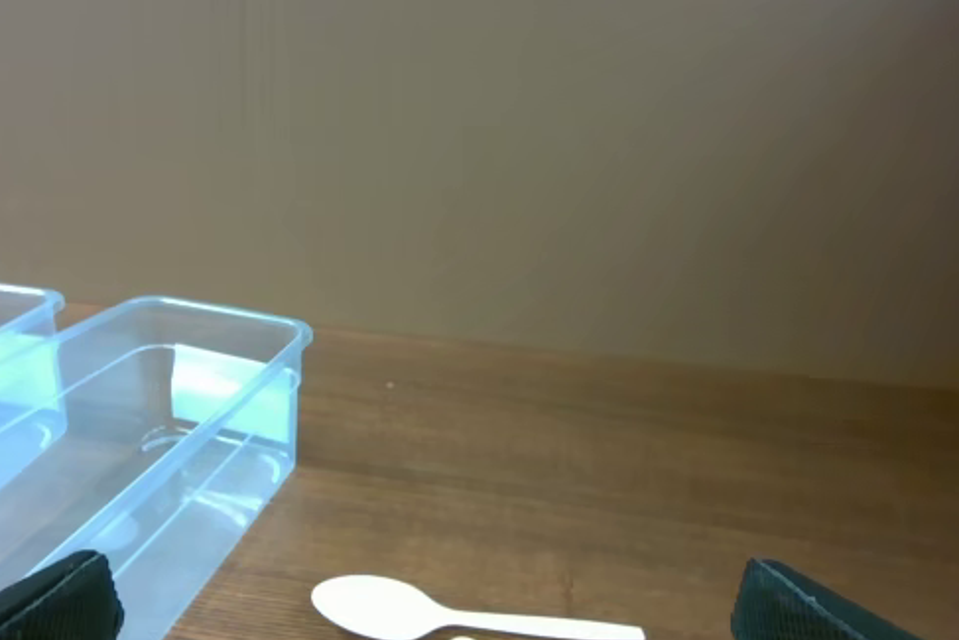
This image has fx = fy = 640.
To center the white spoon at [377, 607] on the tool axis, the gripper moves 1 inch to the left and 7 inches down.
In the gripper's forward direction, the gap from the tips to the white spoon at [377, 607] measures 6 inches.
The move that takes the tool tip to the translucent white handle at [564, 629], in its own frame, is 3 inches to the right, 7 inches down and 6 inches forward.
